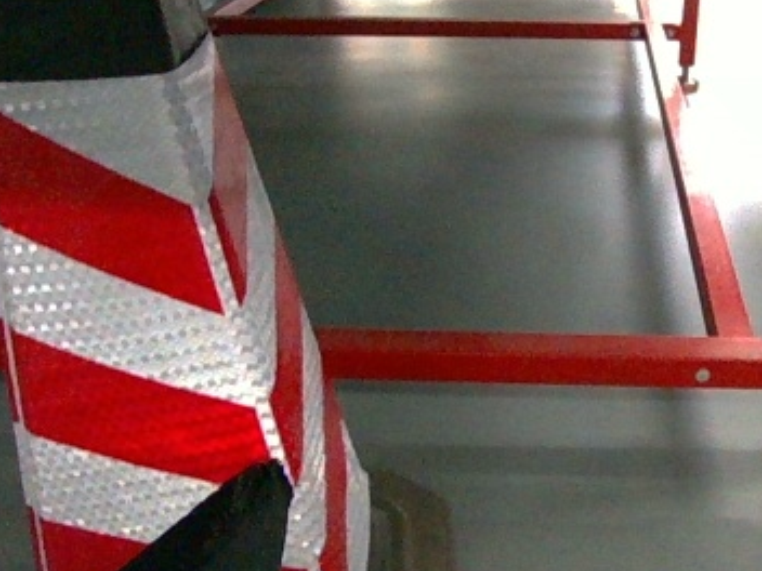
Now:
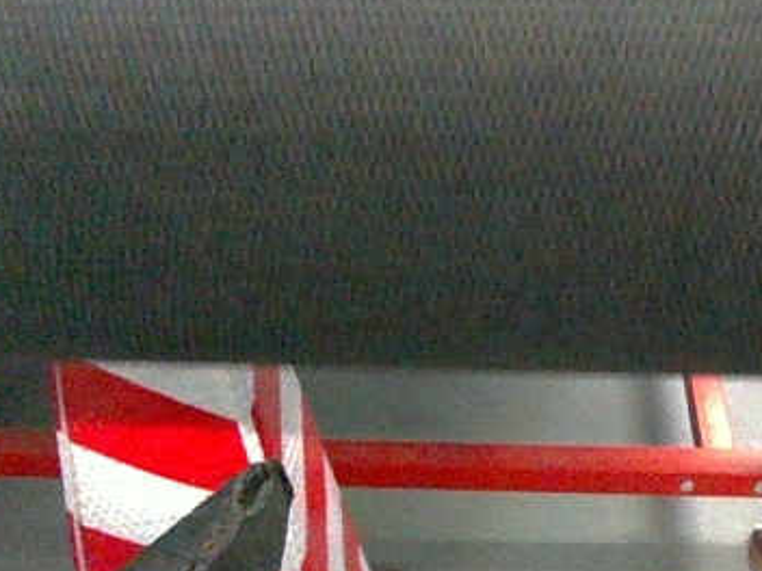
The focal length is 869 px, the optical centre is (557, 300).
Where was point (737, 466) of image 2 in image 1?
[756, 353]
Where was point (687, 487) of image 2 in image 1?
[702, 377]
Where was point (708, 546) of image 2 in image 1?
[726, 451]
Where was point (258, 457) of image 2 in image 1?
[218, 255]
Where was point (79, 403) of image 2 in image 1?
[7, 174]
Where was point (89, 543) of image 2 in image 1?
[24, 354]
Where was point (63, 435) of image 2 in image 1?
out of view
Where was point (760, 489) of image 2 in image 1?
out of view
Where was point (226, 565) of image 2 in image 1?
on the gripper
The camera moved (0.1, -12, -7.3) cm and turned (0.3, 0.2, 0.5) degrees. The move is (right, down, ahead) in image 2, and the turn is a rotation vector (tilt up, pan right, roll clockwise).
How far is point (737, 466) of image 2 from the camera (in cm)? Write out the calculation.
Match in image 1: (756, 353)
Lens distortion: small
Without the rotation = (756, 353) rotated by (-0.3, -0.2, -0.5) degrees = (753, 356)
Parallax in y = 356 - 466 = -110 px
Pixels from centre = 356 - 300 = 56 px
Depth = (focal length × move down - pixels from centre × move ahead) / parallax = (869 × (-12) - 56 × (-7.3)) / (-110) = (-10428 - (-408.8)) / (-110) = -10019.2 / (-110) = 91.1 cm
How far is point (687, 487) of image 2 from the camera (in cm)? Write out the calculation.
Match in image 1: (702, 377)
Lens distortion: small
Without the rotation = (702, 377) rotated by (-0.3, -0.2, -0.5) degrees = (700, 380)
Parallax in y = 380 - 487 = -107 px
Pixels from centre = 380 - 300 = 80 px
Depth = (focal length × move down - pixels from centre × move ahead) / parallax = (869 × (-12) - 80 × (-7.3)) / (-107) = (-10428 - (-584)) / (-107) = -9844 / (-107) = 92.0 cm
